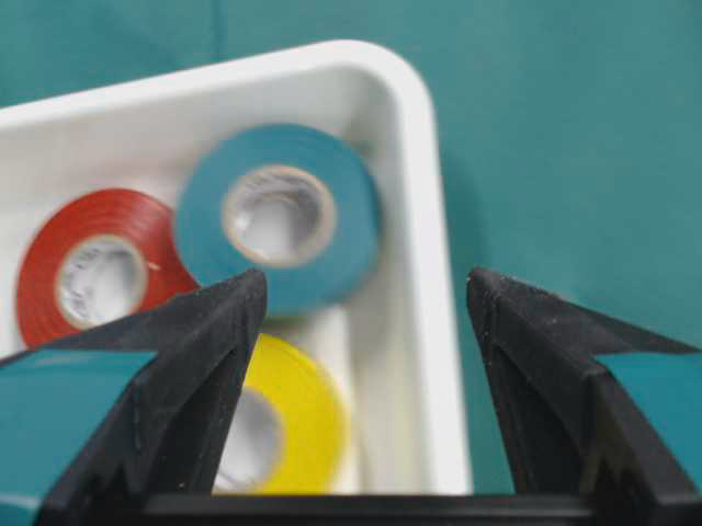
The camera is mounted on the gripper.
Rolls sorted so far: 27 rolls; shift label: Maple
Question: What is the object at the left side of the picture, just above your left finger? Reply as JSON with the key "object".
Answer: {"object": "roll of red tape"}

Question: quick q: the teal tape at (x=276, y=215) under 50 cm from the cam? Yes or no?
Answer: Yes

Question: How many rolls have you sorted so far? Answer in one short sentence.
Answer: I have sorted 27 rolls so far.

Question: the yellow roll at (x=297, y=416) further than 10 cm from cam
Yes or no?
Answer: Yes

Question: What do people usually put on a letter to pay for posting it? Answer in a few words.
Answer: A postage stamp

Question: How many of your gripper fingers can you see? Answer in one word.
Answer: Two

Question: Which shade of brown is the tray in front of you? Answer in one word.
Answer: White

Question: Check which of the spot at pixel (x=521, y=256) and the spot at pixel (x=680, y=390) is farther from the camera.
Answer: The spot at pixel (x=521, y=256)

